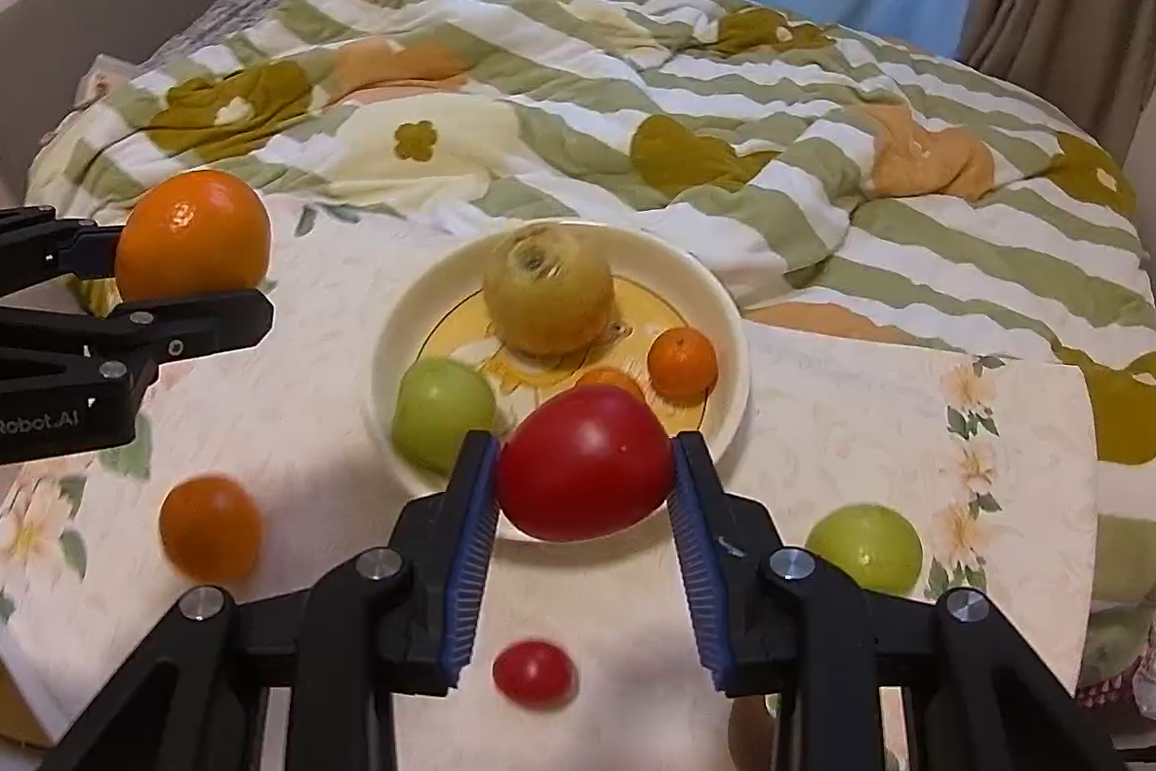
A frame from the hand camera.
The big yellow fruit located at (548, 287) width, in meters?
About 0.067 meters across.

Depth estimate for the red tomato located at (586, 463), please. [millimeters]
Somewhere near 105 millimeters.

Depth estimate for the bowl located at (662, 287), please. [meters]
0.356 meters.

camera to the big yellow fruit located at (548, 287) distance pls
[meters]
That's 0.299 meters.

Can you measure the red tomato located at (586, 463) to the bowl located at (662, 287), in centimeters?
The distance is about 25.7 centimeters.

